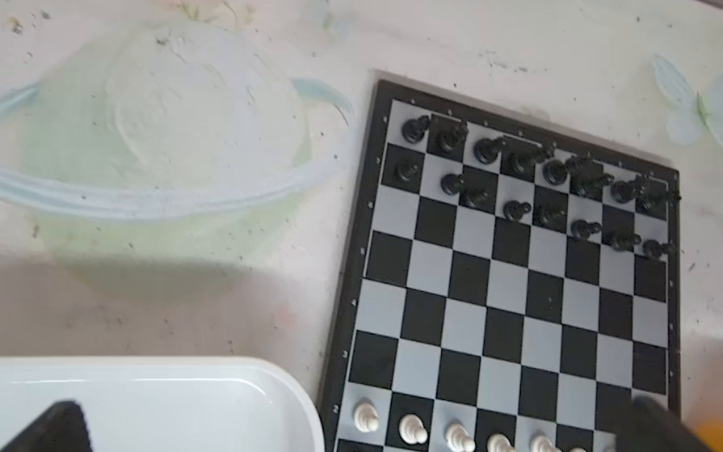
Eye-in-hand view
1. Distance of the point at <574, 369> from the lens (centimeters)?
43 cm.
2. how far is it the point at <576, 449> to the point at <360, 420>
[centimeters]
16 cm.
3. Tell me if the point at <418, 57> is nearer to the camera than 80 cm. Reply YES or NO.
YES.
